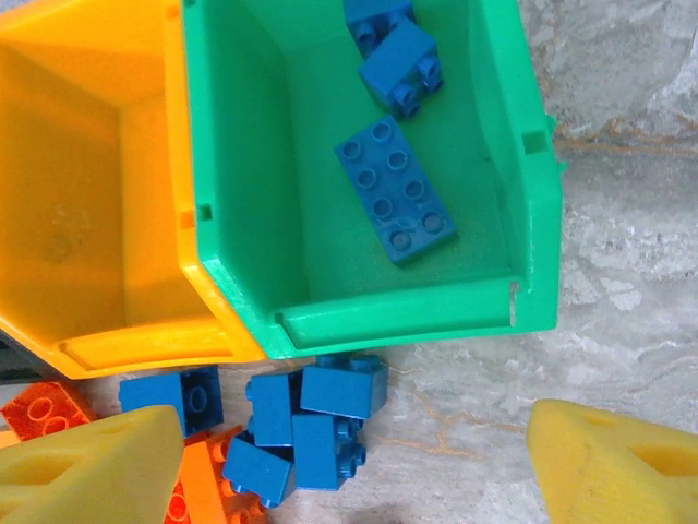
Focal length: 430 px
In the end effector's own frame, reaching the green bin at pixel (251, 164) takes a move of 1.7 inches left, 1.3 inches up and 4.4 inches forward.
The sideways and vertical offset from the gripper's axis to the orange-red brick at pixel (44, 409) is 7.1 inches left and 4.4 inches down.
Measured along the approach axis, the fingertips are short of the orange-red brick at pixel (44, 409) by 4.6 inches.
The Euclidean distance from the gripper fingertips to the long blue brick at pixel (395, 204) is 4.6 inches.
